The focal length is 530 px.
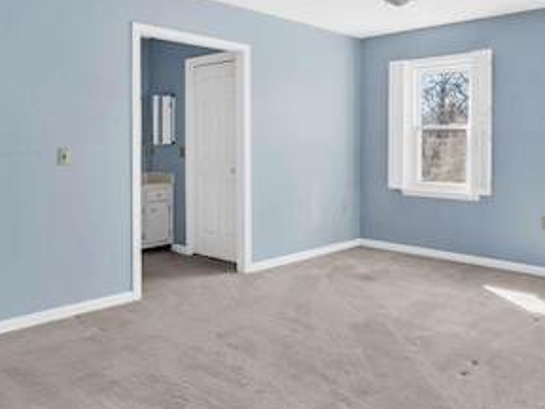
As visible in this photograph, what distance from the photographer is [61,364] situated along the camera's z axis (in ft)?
11.1

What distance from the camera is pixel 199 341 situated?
140 inches

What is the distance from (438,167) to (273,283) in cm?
213

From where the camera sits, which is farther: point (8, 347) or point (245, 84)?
point (245, 84)

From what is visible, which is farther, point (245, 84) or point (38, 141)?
point (245, 84)

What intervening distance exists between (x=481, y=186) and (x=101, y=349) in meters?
3.37

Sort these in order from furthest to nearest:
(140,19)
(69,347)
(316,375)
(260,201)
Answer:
(260,201) → (140,19) → (69,347) → (316,375)

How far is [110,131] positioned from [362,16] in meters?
2.45

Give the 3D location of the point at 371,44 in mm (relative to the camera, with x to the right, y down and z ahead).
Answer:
(1134, -1833, 5910)

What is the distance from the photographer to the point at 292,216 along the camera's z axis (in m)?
5.59

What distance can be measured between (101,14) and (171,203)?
9.27ft

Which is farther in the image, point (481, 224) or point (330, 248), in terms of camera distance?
point (330, 248)

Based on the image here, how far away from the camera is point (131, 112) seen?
4.39m

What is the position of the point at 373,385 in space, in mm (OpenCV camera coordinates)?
(527, 911, 2749)

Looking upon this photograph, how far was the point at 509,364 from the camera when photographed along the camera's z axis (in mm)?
2811

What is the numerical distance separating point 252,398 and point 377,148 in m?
3.81

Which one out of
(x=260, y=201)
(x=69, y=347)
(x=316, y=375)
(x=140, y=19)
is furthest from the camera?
(x=260, y=201)

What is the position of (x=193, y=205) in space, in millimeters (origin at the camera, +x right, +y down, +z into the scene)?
(-790, -11, 6271)

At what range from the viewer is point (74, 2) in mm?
4064

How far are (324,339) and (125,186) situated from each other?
201 cm

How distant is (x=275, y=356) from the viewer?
10.6ft

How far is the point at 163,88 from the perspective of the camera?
6.63m

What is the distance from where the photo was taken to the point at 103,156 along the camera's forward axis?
4.33 metres
